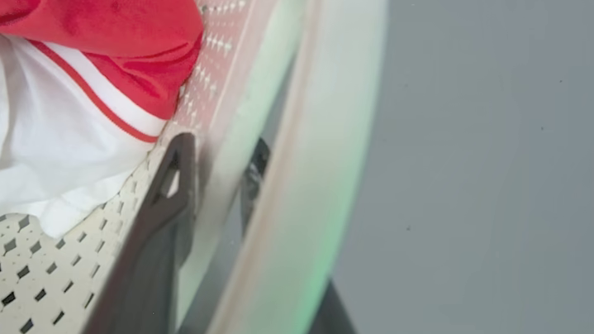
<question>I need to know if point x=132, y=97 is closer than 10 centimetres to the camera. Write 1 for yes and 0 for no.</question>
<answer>0</answer>
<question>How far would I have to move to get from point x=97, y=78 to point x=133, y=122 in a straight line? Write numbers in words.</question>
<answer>Three centimetres</answer>
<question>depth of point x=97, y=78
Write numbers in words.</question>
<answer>Eighteen centimetres</answer>
